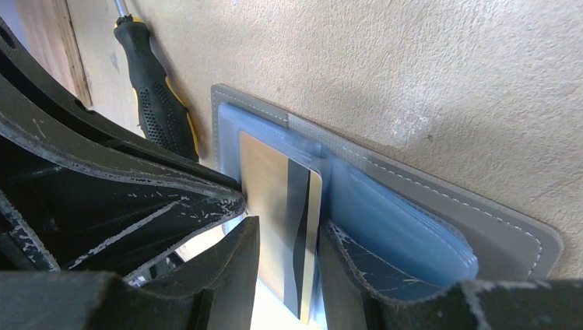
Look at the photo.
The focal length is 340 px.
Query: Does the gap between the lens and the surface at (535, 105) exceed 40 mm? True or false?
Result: True
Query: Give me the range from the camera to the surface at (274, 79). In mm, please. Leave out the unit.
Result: 146
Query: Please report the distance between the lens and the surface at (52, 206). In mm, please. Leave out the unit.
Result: 120
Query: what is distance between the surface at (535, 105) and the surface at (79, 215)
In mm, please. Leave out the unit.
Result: 151
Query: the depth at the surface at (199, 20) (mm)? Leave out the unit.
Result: 173
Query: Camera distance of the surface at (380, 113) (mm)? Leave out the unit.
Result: 113
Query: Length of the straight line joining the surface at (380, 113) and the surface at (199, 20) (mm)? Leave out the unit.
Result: 112
